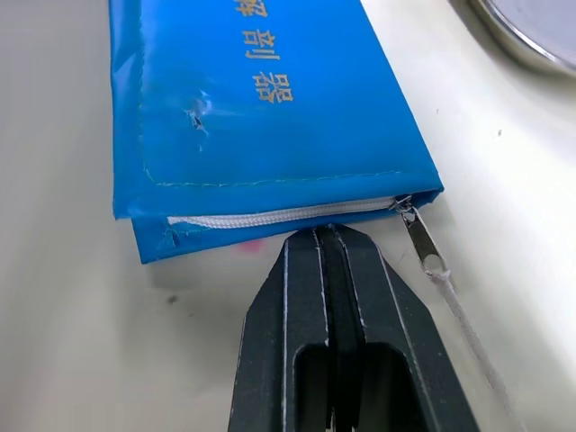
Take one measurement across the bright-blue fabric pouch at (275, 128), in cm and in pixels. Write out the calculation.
Real span ≈ 8.4 cm
Opposite edges: (114, 131), (416, 126)
Apparent span = √((416 − 114)² + (131 − 126)²) = 302 px
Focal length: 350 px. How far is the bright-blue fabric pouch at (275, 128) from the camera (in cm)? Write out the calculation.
Depth = focal length × real span / apparent span = 350 × 8.4 / 302 = 9.7 cm
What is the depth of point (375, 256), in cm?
7.5
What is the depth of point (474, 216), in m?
0.110
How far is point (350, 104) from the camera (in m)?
0.103
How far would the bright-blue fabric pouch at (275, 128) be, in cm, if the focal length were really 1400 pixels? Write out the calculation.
Depth = focal length × real span / apparent span = 1400 × 8.4 / 302 = 38.9 cm
